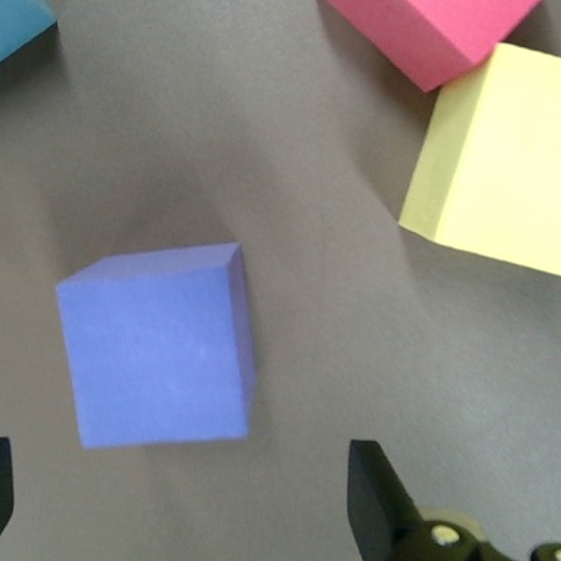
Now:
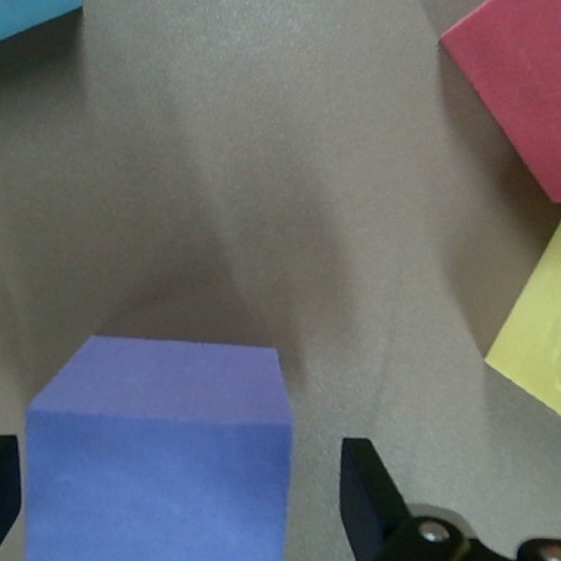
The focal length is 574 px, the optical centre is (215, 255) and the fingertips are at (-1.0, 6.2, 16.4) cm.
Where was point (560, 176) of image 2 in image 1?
[416, 70]
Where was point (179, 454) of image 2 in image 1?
[157, 299]
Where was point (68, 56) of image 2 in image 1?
[55, 59]
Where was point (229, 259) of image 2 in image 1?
[192, 182]
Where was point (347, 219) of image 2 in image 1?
[273, 137]
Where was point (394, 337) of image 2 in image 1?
[326, 218]
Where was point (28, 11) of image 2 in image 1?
[19, 33]
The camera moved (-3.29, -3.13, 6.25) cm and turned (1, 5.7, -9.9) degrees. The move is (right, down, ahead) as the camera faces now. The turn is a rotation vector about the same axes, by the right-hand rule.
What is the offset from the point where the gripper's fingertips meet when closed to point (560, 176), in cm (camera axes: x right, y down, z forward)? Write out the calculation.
In image 1: (416, 70)
Lens distortion: small
With the camera's turn undone = (416, 70) rotated by (-1, -5.7, 9.9) degrees = (380, 118)
Parallax in x = 380 − 560 = -180 px
Pixels from centre = 380 − 215 = 165 px
Depth = (focal length × move right − pixels from centre × move ahead) ÷ parallax = (574 × (-3.29) − 165 × 6.25) ÷ (-180) = (-1888.46 − 1031.25) ÷ (-180) = -2919.71 ÷ (-180) = 16.2 cm
Right of the camera = (x − centre x) × depth ÷ focal length = (560 − 215) × 16.2 ÷ 574 = 9.7 cm
Down from the camera = (y − centre y) × depth ÷ focal length = (176 − 255) × 16.2 ÷ 574 = -2.2 cm
Offset = (right, down, depth) − fingertips = (9.7, -2.2, 16.2) − (-1.0, 6.2, 16.4) = (10.7, -8.4, -0.2) cm
Between the fingers? no
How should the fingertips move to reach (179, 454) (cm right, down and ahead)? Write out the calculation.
In image 1: (157, 299)
Lens distortion: small
With the camera's turn undone = (157, 299) rotated by (-1, -5.7, 9.9) degrees = (91, 294)
Parallax in y = 294 − 454 = -160 px
Pixels from centre = 294 − 255 = 39 px
Depth = (focal length × move down − pixels from centre × move ahead) ÷ parallax = (574 × (-3.13) − 39 × 6.25) ÷ (-160) = (-1796.62 − 243.75) ÷ (-160) = -2040.37 ÷ (-160) = 12.8 cm
Right of the camera = (x − centre x) × depth ÷ focal length = (179 − 215) × 12.8 ÷ 574 = -0.8 cm
Down from the camera = (y − centre y) × depth ÷ focal length = (454 − 255) × 12.8 ÷ 574 = 4.4 cm
Offset = (right, down, depth) − fingertips = (-0.8, 4.4, 12.8) − (-1.0, 6.2, 16.4) = (0.2, -1.8, -3.6) cm
Between the fingers? no
